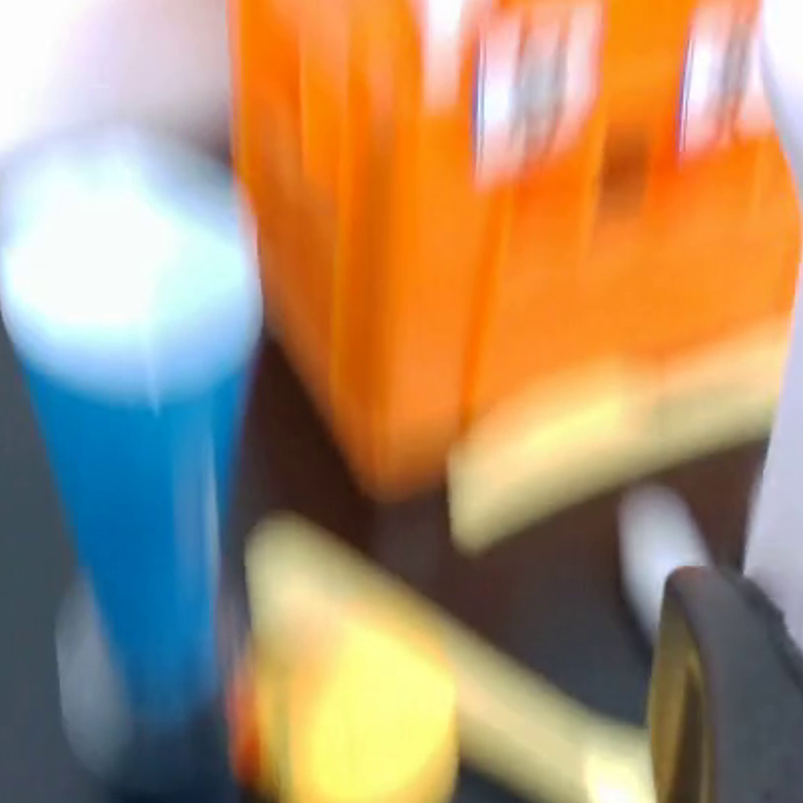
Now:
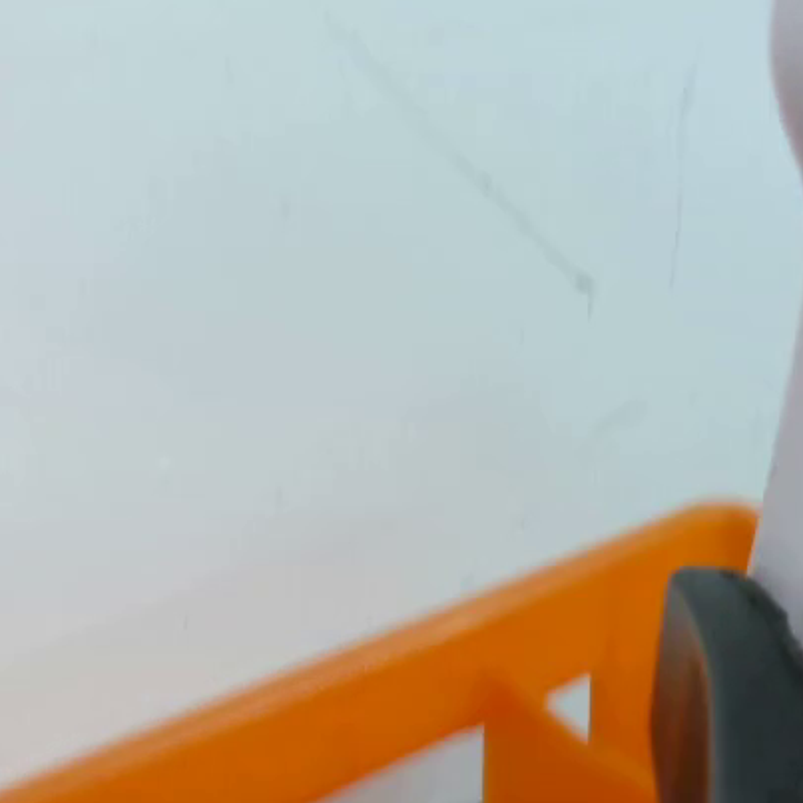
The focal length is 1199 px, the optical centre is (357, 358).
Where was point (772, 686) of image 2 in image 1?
on the gripper
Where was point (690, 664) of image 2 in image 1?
on the gripper
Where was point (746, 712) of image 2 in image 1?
on the gripper
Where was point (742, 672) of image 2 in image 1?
on the gripper
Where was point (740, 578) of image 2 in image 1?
on the gripper
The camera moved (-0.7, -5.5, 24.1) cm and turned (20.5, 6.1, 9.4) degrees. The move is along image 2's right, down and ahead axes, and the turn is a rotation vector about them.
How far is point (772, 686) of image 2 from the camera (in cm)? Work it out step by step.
In image 1: it moves with the camera, so can't triangulate
Estimated depth ≈ 9.1 cm
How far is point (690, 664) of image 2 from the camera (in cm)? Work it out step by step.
In image 1: it moves with the camera, so can't triangulate
Estimated depth ≈ 10.1 cm
